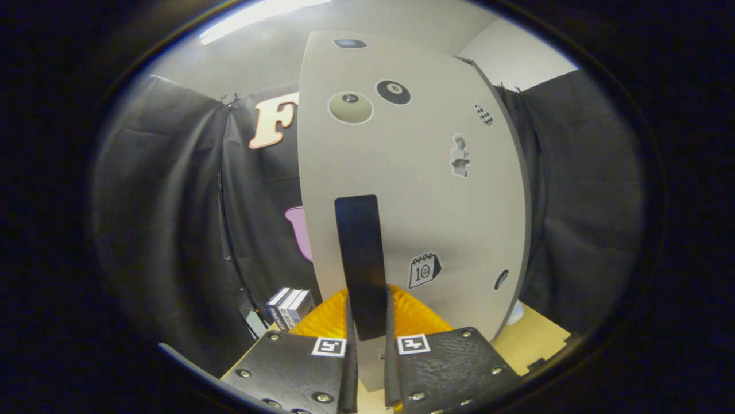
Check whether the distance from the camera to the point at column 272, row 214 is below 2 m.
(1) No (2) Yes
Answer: 2
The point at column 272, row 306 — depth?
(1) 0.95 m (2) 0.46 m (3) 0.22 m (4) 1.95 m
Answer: 2
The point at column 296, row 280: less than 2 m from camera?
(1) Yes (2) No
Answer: 1
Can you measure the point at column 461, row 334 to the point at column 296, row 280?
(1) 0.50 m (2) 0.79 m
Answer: 2
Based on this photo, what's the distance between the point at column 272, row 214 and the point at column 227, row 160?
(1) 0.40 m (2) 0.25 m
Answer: 1
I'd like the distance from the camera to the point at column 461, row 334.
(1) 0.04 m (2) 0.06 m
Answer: 2
